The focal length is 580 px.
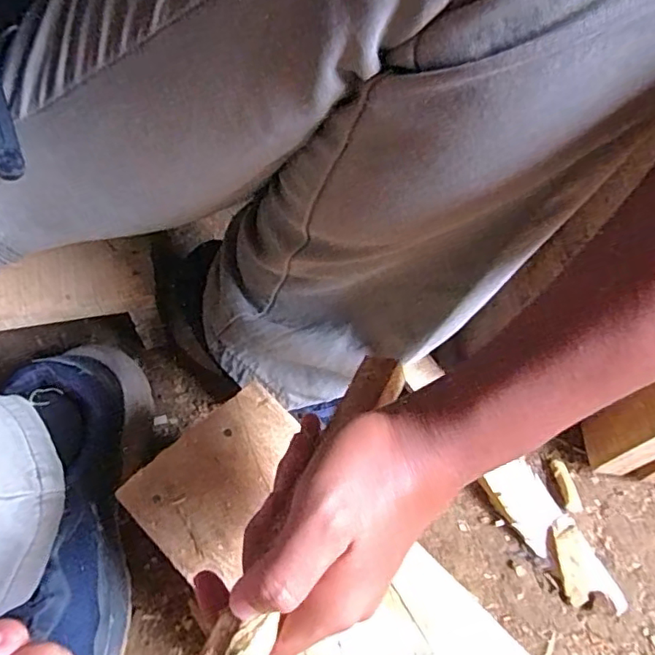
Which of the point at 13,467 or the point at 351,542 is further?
the point at 13,467

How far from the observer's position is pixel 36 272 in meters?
0.445

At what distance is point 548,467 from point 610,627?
0.441 ft

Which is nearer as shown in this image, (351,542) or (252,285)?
(351,542)

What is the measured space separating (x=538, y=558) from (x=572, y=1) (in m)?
0.433

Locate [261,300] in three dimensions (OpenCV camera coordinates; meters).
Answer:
(-0.047, -0.018, 0.406)

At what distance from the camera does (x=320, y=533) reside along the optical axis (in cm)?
21.0

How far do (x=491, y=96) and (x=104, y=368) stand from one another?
36.0cm

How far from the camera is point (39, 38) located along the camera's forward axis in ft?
0.895

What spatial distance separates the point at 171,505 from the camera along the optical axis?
1.143 ft

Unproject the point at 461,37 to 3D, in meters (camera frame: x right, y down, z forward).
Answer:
(0.039, -0.085, 0.178)

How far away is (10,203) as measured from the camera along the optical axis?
322 millimetres

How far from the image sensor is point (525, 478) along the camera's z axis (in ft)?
1.602

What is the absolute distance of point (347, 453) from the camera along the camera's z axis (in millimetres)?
228

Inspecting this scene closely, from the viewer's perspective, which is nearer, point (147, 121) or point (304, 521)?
point (304, 521)

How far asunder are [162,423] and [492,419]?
363 mm

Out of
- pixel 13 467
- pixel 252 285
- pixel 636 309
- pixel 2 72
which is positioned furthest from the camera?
pixel 252 285

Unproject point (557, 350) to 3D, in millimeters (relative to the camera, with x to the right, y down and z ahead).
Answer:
(79, 8, 202)

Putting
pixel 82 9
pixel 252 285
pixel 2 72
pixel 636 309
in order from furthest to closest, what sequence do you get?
pixel 252 285
pixel 2 72
pixel 82 9
pixel 636 309

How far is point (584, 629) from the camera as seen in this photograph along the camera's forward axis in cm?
45.7

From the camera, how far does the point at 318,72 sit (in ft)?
0.638

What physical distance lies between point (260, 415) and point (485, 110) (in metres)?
0.247
